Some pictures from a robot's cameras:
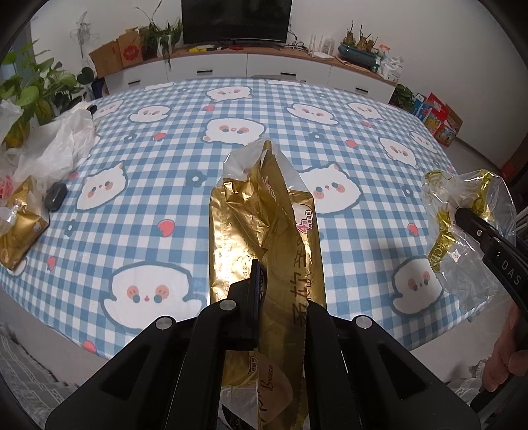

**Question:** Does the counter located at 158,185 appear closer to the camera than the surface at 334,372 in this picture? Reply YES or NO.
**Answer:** NO.

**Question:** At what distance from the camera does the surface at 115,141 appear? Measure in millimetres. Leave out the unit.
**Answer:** 294

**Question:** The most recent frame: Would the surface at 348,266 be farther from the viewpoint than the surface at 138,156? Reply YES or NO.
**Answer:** NO.

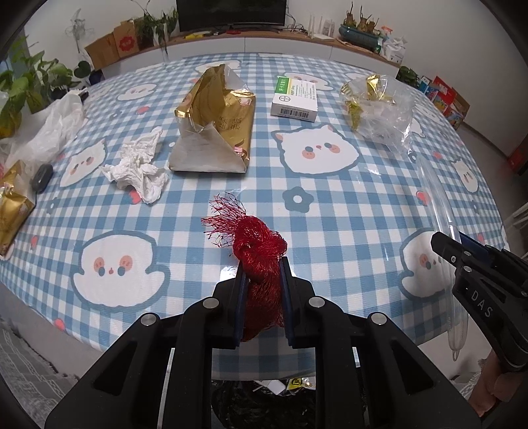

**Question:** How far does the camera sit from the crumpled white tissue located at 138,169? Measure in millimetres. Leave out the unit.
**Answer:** 175

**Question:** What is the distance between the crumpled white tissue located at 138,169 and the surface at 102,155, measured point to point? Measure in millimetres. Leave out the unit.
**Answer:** 121

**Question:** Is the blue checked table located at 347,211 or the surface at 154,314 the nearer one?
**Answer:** surface at 154,314

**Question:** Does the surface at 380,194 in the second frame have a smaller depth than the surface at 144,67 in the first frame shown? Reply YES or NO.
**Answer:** YES.

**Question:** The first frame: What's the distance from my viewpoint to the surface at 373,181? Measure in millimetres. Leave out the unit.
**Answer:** 285

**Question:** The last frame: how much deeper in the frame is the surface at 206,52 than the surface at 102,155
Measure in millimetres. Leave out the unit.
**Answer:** 776

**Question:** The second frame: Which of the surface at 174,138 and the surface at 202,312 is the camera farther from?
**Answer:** surface at 174,138

